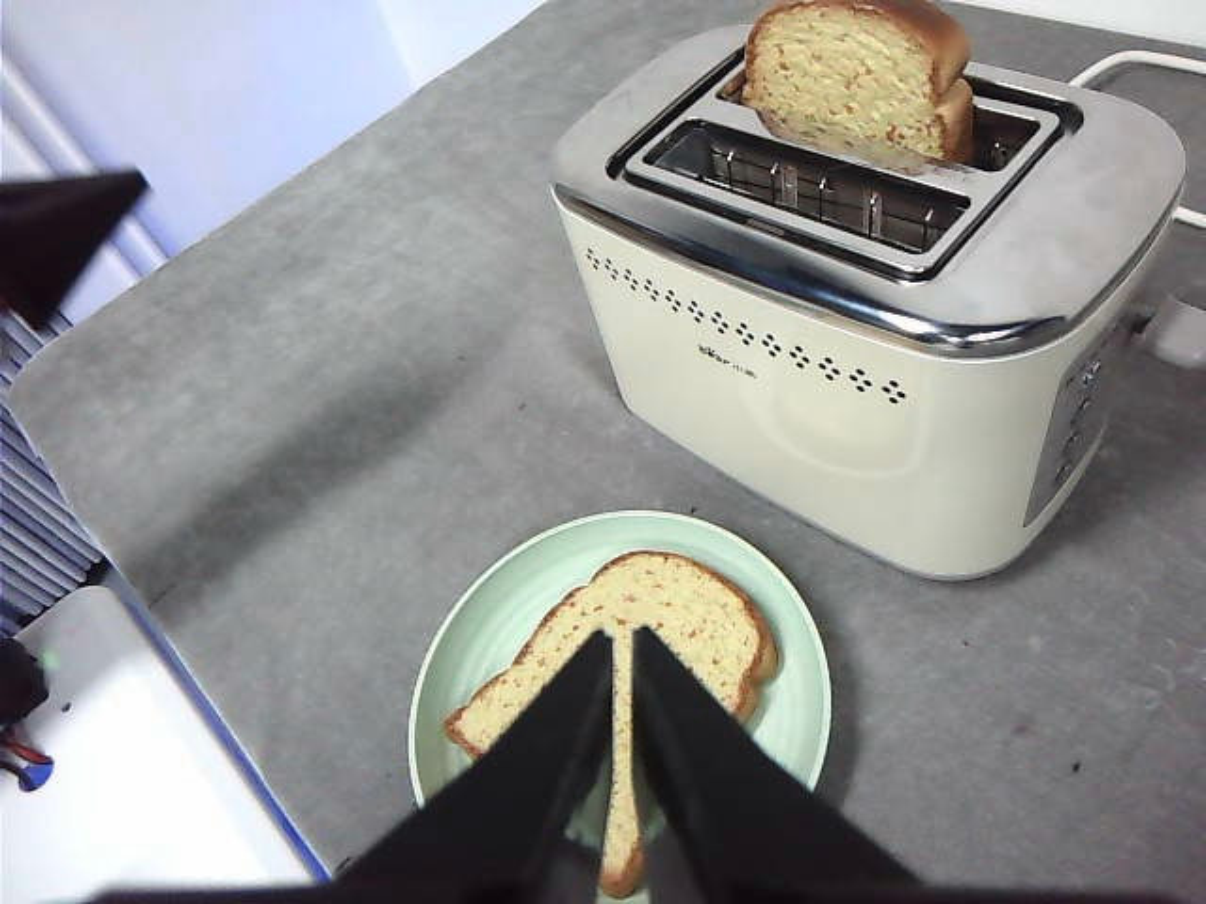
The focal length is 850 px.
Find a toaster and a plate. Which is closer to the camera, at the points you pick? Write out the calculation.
Toaster: pixel (880, 338), depth ≈ 30.1 cm
Plate: pixel (500, 611), depth ≈ 45.5 cm
Depths: 30.1 < 45.5
Closer: toaster
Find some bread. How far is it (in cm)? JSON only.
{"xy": [856, 76], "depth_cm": 36.1}
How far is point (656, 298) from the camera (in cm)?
38.5
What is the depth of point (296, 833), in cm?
42.5
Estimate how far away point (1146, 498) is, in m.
0.42
